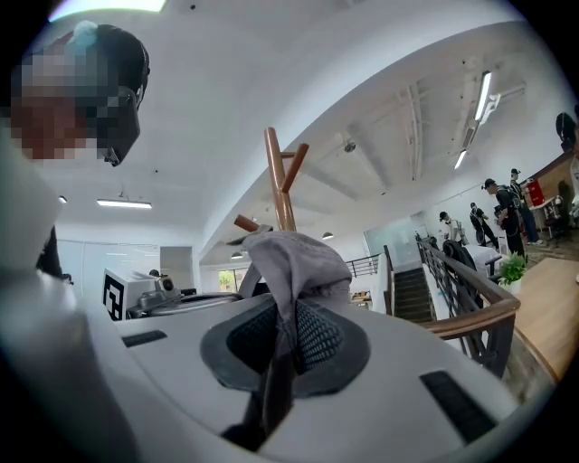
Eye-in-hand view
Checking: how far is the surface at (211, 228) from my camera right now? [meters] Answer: Approximately 2.434 meters
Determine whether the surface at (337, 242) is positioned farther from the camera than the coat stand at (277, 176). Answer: Yes
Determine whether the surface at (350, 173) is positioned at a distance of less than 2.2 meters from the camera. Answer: No
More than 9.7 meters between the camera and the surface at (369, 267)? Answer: No
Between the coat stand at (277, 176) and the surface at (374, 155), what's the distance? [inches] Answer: Approximately 138.6 inches
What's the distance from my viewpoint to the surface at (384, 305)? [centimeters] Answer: Approximately 317.5 centimeters
